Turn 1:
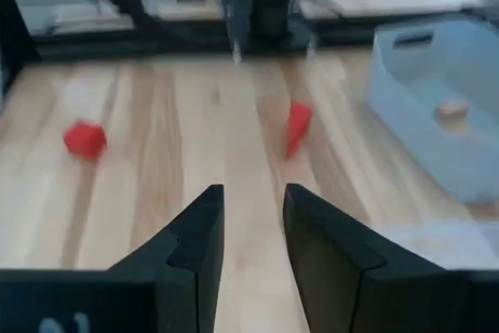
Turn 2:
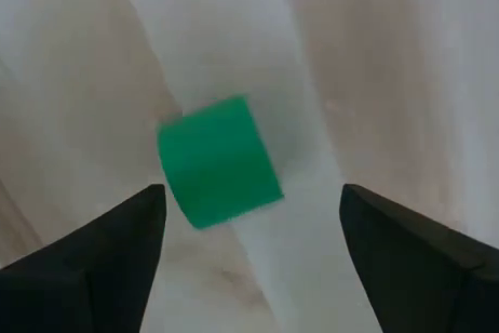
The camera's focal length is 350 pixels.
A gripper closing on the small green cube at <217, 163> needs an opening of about 2.9 centimeters.
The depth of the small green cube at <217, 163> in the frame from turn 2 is 9.7 centimeters.
